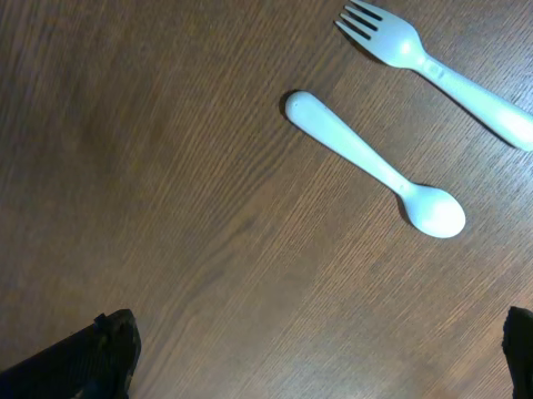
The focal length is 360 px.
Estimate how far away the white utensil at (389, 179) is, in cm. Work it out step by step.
Real size: about 15.6 cm
Edge pixels: (285, 104), (460, 230)
Size in the image = sqrt((460 - 285)^2 + (230 - 104)^2) = 216 px
Distance = focal length * real size / size in the image = 360 * 15.6 / 216 = 26.0 cm
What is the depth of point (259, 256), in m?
0.28
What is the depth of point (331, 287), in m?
0.29
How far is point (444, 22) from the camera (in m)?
0.22
